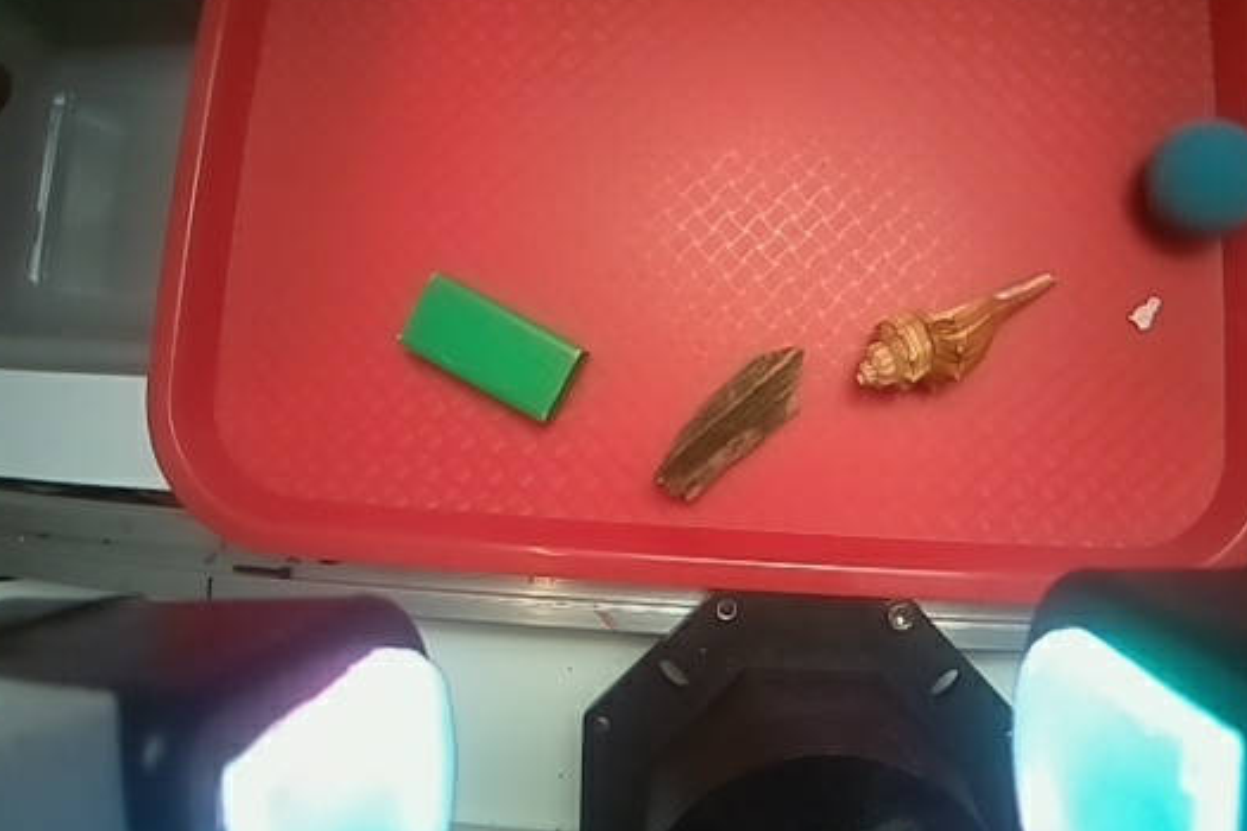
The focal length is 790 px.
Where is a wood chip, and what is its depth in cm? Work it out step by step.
Pixel: (730, 421)
Opposite edges: (658, 487), (801, 362)
Span in the image = sqrt((801 - 658)**2 + (487 - 362)**2) = 190 px
Actual span ~ 6.5 cm
Distance = focal length * actual span / span in the image = 790 * 6.5 / 190 = 27.0 cm
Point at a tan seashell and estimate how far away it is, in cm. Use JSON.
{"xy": [941, 340], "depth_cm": 26.7}
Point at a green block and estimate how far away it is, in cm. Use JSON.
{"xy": [490, 347], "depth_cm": 27.0}
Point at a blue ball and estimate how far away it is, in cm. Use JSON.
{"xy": [1203, 174], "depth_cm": 26.3}
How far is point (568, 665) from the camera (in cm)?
27.5
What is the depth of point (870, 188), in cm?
28.7
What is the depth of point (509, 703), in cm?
27.4
